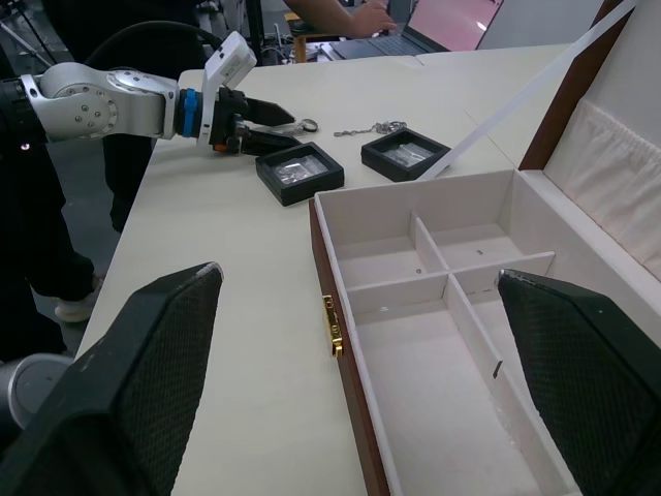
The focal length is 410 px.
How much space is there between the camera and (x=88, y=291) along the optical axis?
109.7cm

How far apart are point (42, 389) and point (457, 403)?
1.134ft

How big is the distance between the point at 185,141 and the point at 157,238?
0.181 m

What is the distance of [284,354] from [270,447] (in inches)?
2.32

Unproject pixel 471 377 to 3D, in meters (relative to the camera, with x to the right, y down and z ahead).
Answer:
(0.084, 0.079, 0.241)

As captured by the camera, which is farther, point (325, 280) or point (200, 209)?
point (200, 209)

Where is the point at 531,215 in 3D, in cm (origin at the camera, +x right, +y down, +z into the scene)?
(15.0, -2.3, 30.1)

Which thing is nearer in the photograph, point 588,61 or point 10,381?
point 588,61

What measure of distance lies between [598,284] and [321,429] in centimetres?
18.8

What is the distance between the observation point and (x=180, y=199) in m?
0.397

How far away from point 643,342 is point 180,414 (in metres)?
0.081

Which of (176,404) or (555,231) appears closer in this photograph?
(176,404)

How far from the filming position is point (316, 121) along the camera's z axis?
0.516 m

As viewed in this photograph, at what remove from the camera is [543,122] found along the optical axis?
300mm

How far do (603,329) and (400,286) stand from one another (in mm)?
201

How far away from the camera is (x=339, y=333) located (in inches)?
8.59

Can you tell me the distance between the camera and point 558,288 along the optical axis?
0.081 metres

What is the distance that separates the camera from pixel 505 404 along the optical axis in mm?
220

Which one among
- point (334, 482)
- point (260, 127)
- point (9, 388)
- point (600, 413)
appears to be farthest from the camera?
point (260, 127)

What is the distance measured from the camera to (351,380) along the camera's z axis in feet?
0.657

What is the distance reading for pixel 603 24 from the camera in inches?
10.11

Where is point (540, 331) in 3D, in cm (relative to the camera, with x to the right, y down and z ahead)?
(4.4, 1.8, 8.4)

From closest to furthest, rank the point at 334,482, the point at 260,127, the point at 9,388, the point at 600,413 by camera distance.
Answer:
the point at 600,413 < the point at 334,482 < the point at 9,388 < the point at 260,127
